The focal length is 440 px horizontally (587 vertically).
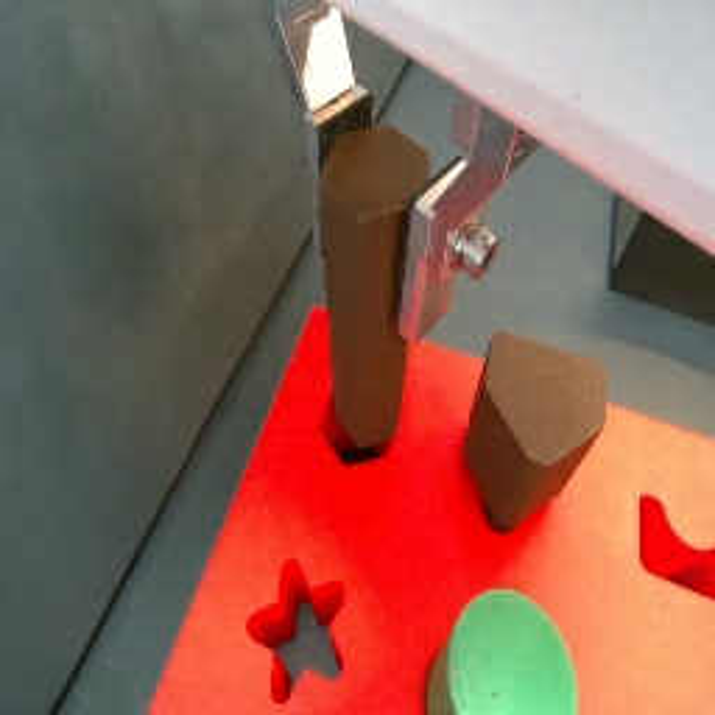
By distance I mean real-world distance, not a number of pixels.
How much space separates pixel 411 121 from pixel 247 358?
23.5 cm

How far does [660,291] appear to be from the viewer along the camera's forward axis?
28.8 centimetres

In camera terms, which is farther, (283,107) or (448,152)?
(448,152)

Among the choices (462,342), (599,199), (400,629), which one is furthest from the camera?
(599,199)

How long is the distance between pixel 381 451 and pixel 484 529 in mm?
52

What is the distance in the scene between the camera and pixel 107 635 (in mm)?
210

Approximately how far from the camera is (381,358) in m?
0.158

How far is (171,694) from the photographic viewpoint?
0.508 feet

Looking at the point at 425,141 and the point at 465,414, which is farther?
the point at 425,141

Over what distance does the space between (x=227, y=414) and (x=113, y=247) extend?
93 millimetres

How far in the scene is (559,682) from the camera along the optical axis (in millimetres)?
110

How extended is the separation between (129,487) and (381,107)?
12.39 inches

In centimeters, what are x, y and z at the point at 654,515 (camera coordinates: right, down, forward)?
(13.1, 5.0, 18.5)

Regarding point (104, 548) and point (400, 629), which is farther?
point (104, 548)

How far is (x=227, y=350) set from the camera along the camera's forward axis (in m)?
0.269

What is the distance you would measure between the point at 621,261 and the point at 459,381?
159 millimetres

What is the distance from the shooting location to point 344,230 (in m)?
0.125

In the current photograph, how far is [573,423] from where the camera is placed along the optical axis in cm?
14.3

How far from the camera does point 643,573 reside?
16.9cm

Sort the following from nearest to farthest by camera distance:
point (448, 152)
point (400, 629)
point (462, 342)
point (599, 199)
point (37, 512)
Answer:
point (400, 629), point (37, 512), point (462, 342), point (599, 199), point (448, 152)

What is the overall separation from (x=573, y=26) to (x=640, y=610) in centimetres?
16.7

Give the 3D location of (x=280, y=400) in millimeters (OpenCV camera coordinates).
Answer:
(-33, 14, 209)

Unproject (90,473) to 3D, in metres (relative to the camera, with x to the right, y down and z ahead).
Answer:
(-0.127, 0.041, 0.213)
